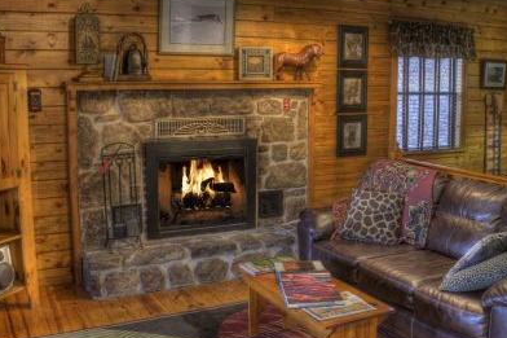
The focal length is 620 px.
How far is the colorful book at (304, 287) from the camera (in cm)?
327.1
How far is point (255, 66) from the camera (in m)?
5.28
